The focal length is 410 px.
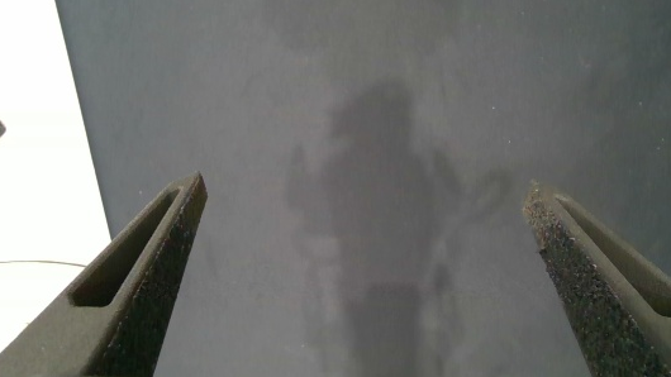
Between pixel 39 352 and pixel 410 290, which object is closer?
pixel 39 352

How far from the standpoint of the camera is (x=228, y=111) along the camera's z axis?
1.048 ft

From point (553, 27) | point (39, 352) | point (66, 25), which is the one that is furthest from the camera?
point (66, 25)

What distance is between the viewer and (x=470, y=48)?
29.5cm

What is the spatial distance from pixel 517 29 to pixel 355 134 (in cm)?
13.4

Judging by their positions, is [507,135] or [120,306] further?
[507,135]

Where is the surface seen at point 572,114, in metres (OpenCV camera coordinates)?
(0.171, -0.053, 0.298)

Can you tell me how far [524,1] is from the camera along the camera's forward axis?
0.29 m

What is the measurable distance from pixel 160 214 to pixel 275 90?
22.4cm

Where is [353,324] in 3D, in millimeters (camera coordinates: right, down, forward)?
(16, 117, 350)

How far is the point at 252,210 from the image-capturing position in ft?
1.10

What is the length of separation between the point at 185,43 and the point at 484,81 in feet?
0.73

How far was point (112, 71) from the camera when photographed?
1.049 ft

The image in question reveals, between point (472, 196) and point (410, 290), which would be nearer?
point (472, 196)

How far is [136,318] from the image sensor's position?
3.06 inches

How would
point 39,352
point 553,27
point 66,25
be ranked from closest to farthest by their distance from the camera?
point 39,352 → point 553,27 → point 66,25

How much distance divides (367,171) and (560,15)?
0.17 meters

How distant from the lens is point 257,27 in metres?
0.30

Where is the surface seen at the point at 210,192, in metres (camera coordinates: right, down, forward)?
(-0.102, 0.004, 0.335)

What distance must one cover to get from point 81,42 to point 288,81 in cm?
16.5

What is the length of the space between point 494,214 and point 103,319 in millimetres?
297

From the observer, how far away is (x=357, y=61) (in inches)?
11.93

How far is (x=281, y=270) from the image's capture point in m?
0.34
